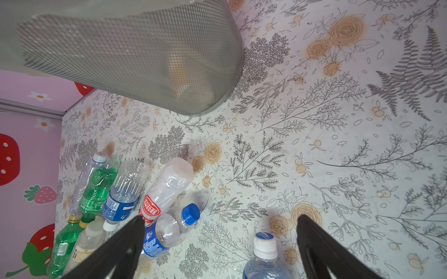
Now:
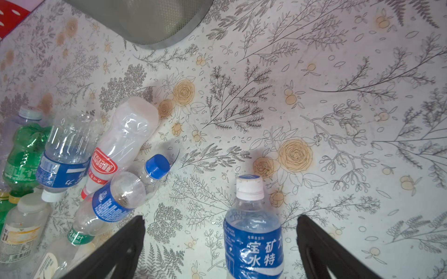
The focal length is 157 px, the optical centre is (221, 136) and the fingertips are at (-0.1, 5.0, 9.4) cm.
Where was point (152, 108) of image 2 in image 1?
[189, 166]
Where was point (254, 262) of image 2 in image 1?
out of view
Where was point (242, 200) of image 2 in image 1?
[259, 258]
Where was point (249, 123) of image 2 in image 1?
[265, 184]
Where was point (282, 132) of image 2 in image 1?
[294, 195]
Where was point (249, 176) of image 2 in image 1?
[264, 236]
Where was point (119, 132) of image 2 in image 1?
[164, 186]
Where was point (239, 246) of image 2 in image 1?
out of view
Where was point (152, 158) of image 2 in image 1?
[187, 207]
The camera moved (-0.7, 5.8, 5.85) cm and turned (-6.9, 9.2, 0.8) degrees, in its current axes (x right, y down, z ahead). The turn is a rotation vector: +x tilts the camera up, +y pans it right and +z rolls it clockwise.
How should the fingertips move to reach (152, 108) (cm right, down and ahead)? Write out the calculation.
Match in image 1: (189, 166)
Lens distortion: small, but non-square pixels can throw off triangulation
Depth: about 22.9 cm
Right of the camera: about -10.0 cm
Down from the camera: about -3.7 cm
Offset = (right, down, depth) - fingertips = (-10.0, -3.7, 22.9) - (-0.1, 5.0, 9.4) = (-9.9, -8.7, 13.5) cm
If I closed now, would that point be between the fingertips? no
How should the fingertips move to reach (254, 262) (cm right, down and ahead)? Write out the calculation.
Match in image 1: out of view, so can't triangulate
Depth: about 14.8 cm
Right of the camera: about 3.2 cm
Down from the camera: about 11.2 cm
Offset = (right, down, depth) - fingertips = (3.2, 11.2, 14.8) - (-0.1, 5.0, 9.4) = (3.3, 6.2, 5.4) cm
If I closed now, would that point be between the fingertips? no
